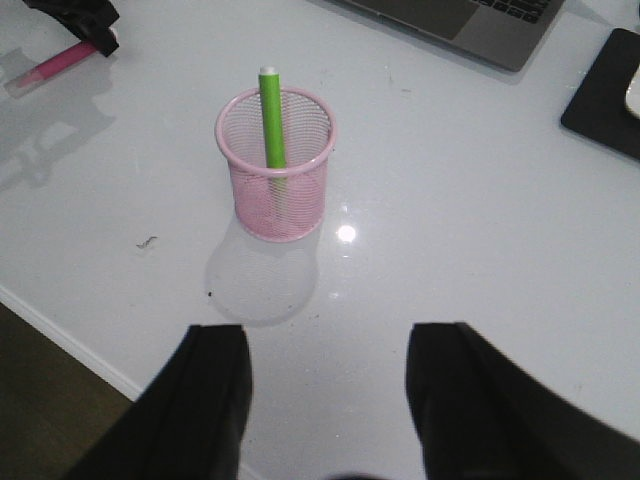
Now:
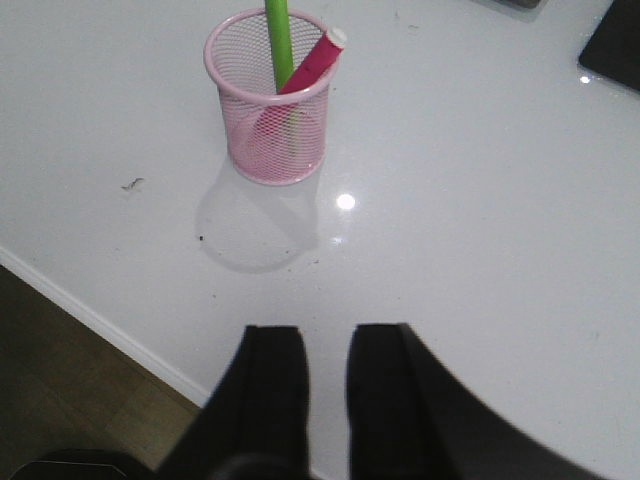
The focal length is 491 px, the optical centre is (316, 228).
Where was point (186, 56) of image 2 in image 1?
[196, 120]
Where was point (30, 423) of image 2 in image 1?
[35, 463]
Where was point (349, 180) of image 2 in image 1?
[347, 236]
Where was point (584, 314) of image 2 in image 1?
[568, 366]
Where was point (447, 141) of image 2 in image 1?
[438, 199]
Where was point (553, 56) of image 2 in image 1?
[537, 117]
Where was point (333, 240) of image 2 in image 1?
[333, 295]
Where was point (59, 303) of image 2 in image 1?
[78, 357]
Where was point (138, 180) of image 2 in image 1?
[152, 239]
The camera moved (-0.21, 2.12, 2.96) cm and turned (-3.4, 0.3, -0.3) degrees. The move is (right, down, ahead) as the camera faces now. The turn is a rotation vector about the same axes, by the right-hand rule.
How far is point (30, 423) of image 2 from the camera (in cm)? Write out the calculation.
In image 1: (35, 463)
Lens distortion: small
Corrected for the turn = (35, 463) rotated by (3.4, -0.3, 0.3) degrees = (38, 427)
Shift in x = 38 − 30 = 8 px, too small to triangulate
Depth by eye ≈ 101.0 cm
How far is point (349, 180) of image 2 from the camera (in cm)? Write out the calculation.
In image 1: (347, 236)
Lens distortion: small
Corrected for the turn = (347, 236) rotated by (3.4, -0.3, 0.3) degrees = (344, 207)
Shift in y = 207 − 180 = 27 px
Pixels from centre = 207 − 228 = -21 px
Depth = (focal length × move down − pixels from centre × move ahead) / shift = (491 × 2.12 − (-21) × 2.96) / 27 = (1040.92 − (-62.16)) / 27 = 1103.08 / 27 = 40.9 cm
